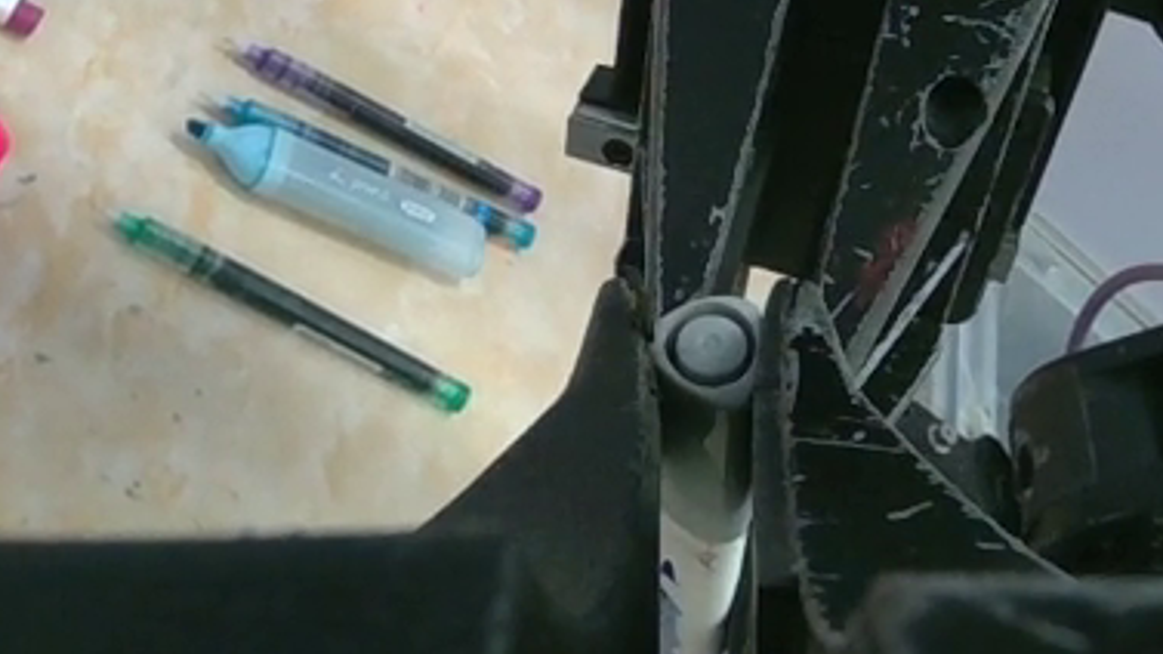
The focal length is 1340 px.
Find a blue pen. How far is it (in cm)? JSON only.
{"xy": [242, 109], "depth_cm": 42.0}
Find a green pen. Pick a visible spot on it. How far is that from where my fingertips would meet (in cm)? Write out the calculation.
Where the fingertips would meet: at (722, 312), depth ~ 14.9 cm
Green pen: at (205, 263), depth ~ 38.1 cm
Ahead = object depth - fingertip depth = 38.1 - 14.9 = 23.2 cm
Right of the fingertips ~ -14.8 cm
Down from the fingertips ~ 1.6 cm
Straight-line distance = sqrt(ahead**2 + right**2 + down**2) = sqrt(23.2**2 + (-14.8)**2 + 1.6**2) = 27.6 cm
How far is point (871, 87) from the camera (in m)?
0.172
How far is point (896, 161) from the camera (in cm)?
17.2
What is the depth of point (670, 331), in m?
0.126
